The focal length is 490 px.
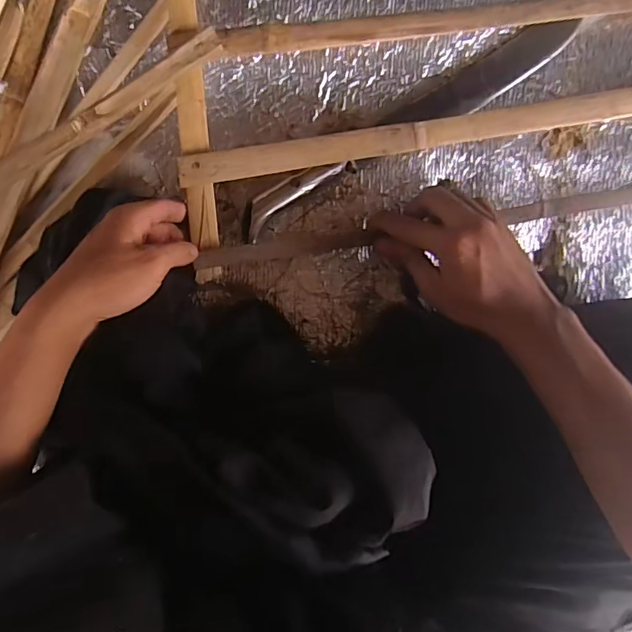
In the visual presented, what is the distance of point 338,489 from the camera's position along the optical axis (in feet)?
1.09

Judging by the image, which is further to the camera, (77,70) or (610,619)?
(610,619)

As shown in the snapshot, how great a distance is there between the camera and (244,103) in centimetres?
45.0

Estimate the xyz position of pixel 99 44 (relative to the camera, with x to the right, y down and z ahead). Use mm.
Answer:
(-190, -240, 394)

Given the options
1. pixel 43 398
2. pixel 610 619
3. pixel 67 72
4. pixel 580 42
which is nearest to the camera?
pixel 43 398

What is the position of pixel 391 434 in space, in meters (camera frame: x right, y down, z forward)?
(0.051, 0.082, 0.368)

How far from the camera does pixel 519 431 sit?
458 mm

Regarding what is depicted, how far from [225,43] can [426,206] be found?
22.1 centimetres

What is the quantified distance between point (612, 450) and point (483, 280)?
5.64 inches

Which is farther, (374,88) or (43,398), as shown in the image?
(374,88)

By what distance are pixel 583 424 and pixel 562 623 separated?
16.7cm

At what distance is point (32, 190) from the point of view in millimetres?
405

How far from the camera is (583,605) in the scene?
43.5cm

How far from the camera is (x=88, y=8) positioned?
38.1 cm

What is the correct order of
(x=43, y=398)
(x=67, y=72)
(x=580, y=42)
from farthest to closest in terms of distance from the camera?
(x=580, y=42), (x=67, y=72), (x=43, y=398)

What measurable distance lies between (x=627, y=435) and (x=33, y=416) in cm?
39.8

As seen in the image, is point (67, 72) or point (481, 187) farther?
point (481, 187)

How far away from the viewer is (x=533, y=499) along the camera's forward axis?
44.6 cm

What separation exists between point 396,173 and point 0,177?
0.37 meters

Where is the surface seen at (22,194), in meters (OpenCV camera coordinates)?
(-0.263, -0.109, 0.402)

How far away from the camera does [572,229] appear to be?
1.770 feet

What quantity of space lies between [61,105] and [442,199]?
0.34 metres

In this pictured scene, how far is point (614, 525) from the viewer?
395 millimetres
